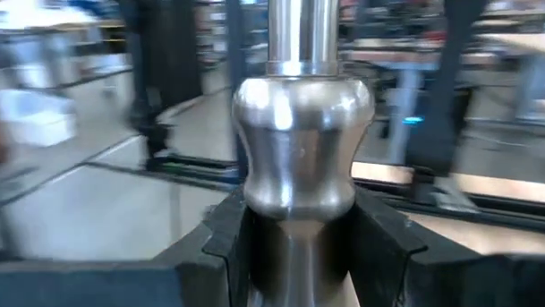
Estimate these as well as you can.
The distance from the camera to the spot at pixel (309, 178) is 7.5 centimetres.
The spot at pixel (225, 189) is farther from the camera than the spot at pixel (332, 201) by 57.0 centimetres.
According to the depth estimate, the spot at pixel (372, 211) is 8.1 centimetres from the camera.
